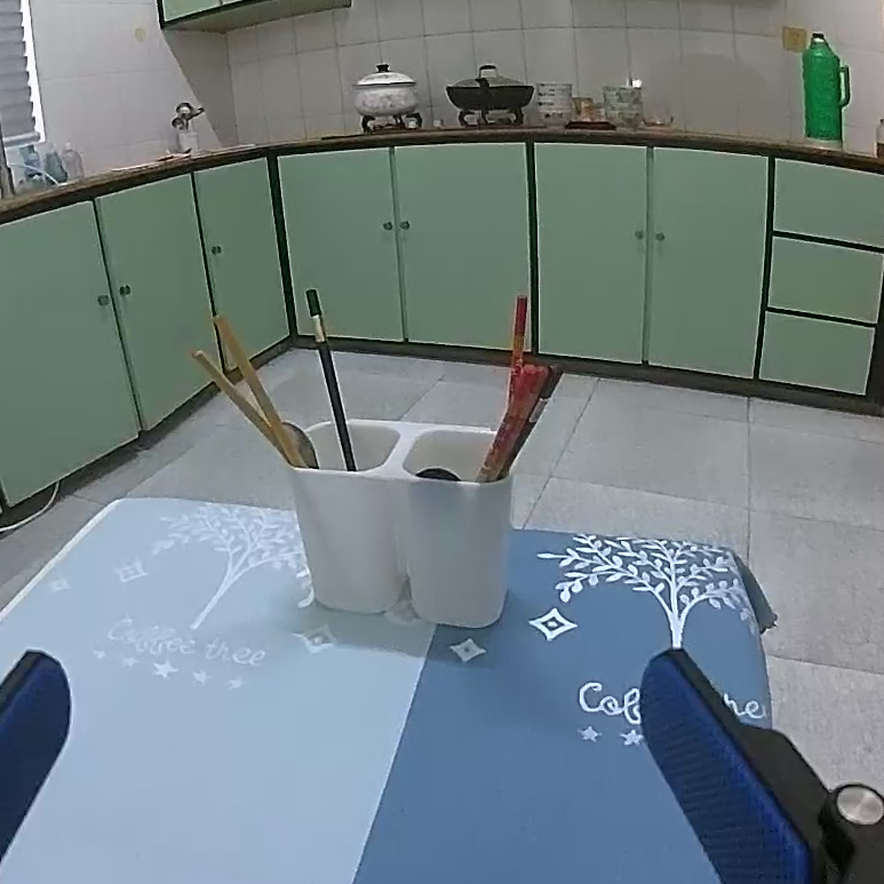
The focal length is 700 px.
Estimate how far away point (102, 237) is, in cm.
172.5
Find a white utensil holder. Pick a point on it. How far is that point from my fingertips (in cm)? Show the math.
Where the fingertips would meet: at (362, 658), depth ≈ 12.9 cm
White utensil holder: at (382, 530), depth ≈ 46.9 cm
Ahead = object depth − fingertip depth = 46.9 − 12.9 = 34.0 cm
Right of the fingertips ≈ 1.6 cm
Down from the fingertips ≈ 0.7 cm
Distance = √(ahead² + right² + down²) = √(34.0² + 1.6² + 0.7²) = 34.0 cm
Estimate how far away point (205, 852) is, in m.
0.335
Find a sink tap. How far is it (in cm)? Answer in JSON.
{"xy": [7, 178], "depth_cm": 183.3}
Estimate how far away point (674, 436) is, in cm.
176.5
